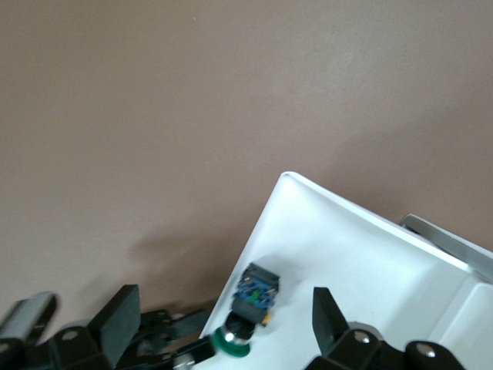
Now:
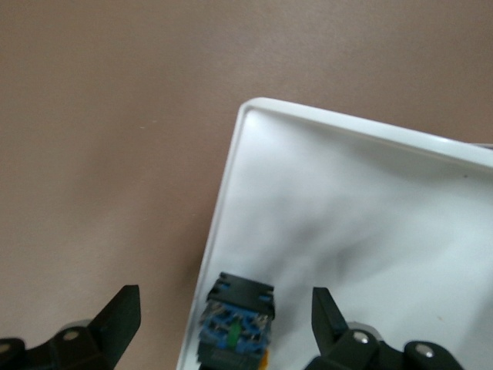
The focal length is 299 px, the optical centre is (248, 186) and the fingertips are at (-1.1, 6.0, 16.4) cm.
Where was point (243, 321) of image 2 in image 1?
[261, 290]
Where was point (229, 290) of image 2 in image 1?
[256, 272]
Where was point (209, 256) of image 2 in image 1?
[246, 252]
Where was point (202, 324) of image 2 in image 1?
[238, 287]
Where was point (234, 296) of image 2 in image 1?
[259, 275]
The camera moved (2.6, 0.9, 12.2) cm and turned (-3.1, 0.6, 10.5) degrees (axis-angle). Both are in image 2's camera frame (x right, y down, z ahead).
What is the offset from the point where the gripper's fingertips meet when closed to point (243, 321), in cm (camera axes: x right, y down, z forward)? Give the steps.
Same point in image 1: (261, 290)
Lens distortion: small
With the camera's turn undone = (261, 290) rotated by (3.1, -0.6, -10.5) degrees = (275, 268)
Parallax in y = 268 - 321 = -53 px
Pixels from centre = 268 - 186 = 82 px
Depth = (focal length * move down - pixels from centre * move ahead) / parallax = (299 * 0.9 - 82 * 12.2) / (-53) = (269.1 - 1000.4) / (-53) = -731.3 / (-53) = 13.8 cm
Right of the camera = (x - centre x) * depth / focal length = (243 - 248) * 13.8 / 299 = -0.2 cm
Down from the camera = (y - centre y) * depth / focal length = (321 - 186) * 13.8 / 299 = 6.2 cm
Offset = (right, down, depth) - fingertips = (-0.2, 6.2, 13.8) - (-1.1, 6.0, 16.4) = (0.9, 0.2, -2.6) cm
If I closed now, would that point be between the fingertips? maybe
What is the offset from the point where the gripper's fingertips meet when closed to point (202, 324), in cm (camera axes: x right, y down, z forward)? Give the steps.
Same point in image 1: (238, 287)
Lens distortion: small
With the camera's turn undone = (238, 287) rotated by (3.1, -0.6, -10.5) degrees = (252, 270)
Parallax in y = 270 - 324 = -54 px
Pixels from centre = 270 - 186 = 84 px
Depth = (focal length * move down - pixels from centre * move ahead) / parallax = (299 * 0.9 - 84 * 12.2) / (-54) = (269.1 - 1024.8) / (-54) = -755.7 / (-54) = 14.0 cm
Right of the camera = (x - centre x) * depth / focal length = (202 - 248) * 14.0 / 299 = -2.2 cm
Down from the camera = (y - centre y) * depth / focal length = (324 - 186) * 14.0 / 299 = 6.5 cm
Offset = (right, down, depth) - fingertips = (-2.2, 6.5, 14.0) - (-1.1, 6.0, 16.4) = (-1.1, 0.5, -2.4) cm
If I closed now, would that point be between the fingertips? maybe
